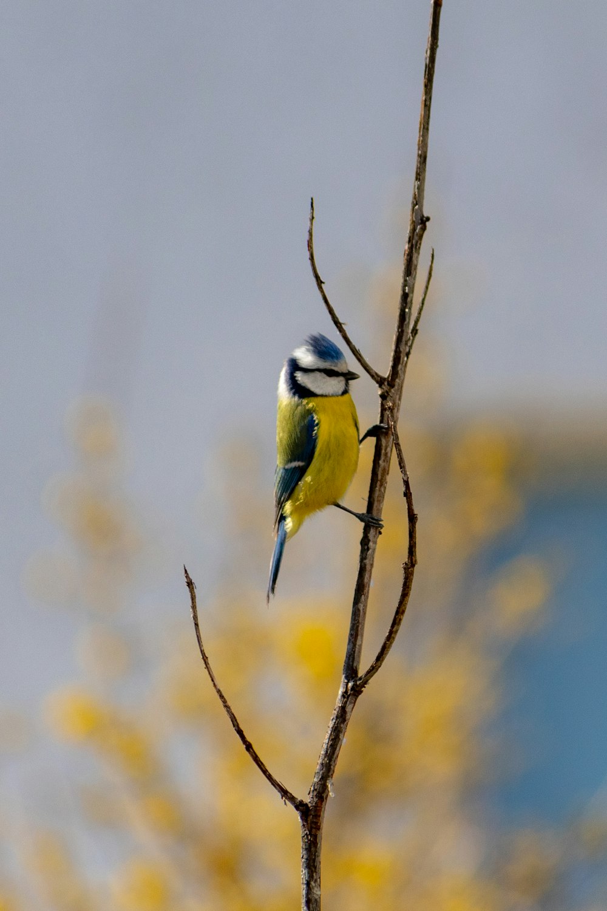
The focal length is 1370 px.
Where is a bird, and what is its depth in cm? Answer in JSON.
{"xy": [313, 440], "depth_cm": 53.7}
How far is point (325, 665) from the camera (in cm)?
67.3
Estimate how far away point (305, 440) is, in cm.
54.1
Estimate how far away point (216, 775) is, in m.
0.72
